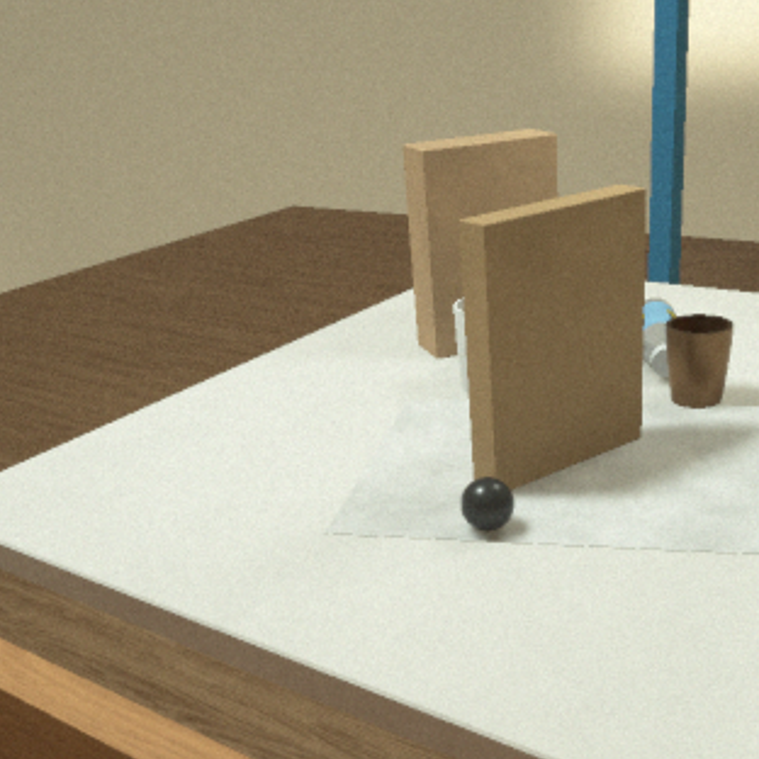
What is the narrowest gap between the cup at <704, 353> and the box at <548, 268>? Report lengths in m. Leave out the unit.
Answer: 0.07
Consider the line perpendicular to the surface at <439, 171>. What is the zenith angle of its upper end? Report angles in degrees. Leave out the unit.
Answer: 90
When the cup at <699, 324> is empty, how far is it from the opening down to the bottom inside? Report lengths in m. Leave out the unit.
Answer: 0.07
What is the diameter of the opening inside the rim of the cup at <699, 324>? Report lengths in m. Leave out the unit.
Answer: 0.05
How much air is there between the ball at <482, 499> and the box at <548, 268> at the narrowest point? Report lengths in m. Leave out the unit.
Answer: 0.03
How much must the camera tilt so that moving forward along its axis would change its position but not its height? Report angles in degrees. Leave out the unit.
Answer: 20
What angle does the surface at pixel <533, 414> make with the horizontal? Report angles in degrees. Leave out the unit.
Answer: 90
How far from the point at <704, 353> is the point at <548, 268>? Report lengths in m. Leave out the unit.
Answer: 0.22
